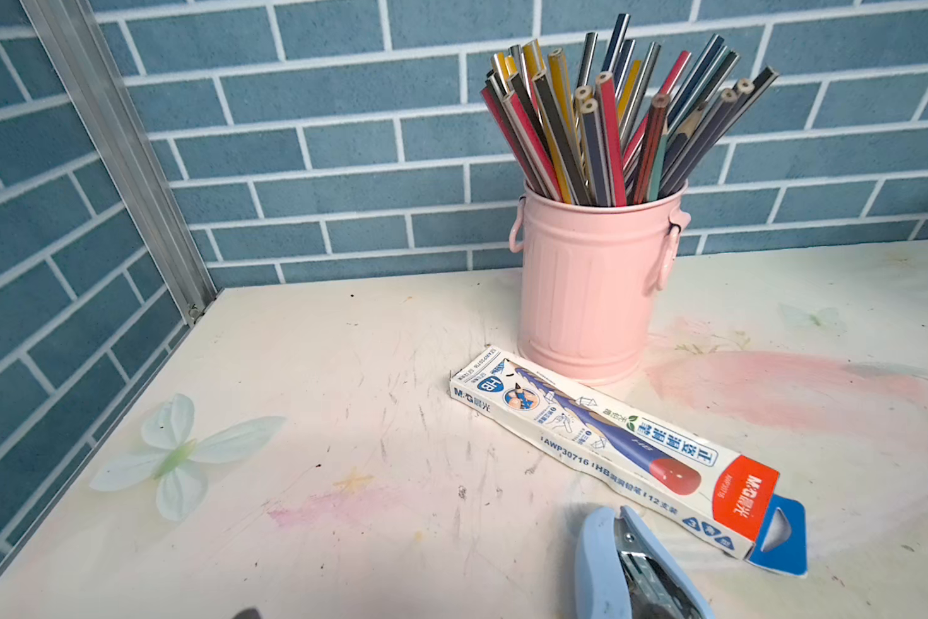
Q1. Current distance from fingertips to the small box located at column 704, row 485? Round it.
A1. Around 18 cm

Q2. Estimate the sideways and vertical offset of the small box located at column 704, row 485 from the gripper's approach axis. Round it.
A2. Right by 13 cm; down by 6 cm

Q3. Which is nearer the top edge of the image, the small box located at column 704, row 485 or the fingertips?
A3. The small box located at column 704, row 485

